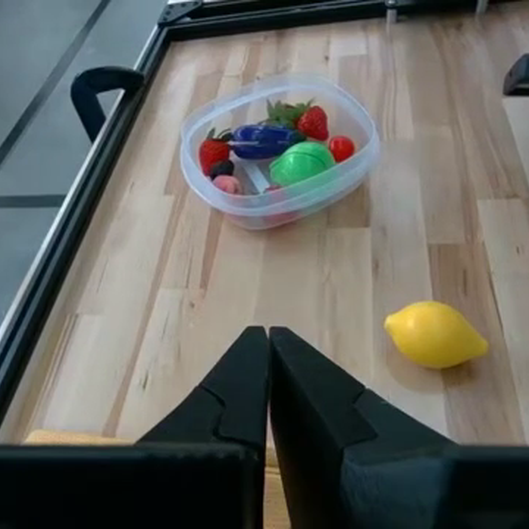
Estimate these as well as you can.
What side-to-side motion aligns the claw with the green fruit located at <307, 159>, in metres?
0.055m to the right.
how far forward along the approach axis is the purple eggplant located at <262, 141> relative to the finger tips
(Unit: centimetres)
38.5cm.
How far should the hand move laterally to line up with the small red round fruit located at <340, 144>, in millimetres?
90mm to the right.
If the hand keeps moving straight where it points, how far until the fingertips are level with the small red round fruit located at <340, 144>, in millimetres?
361mm.
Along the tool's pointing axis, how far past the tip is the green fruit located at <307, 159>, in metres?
0.326m.
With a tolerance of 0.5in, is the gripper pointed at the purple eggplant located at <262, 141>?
No.
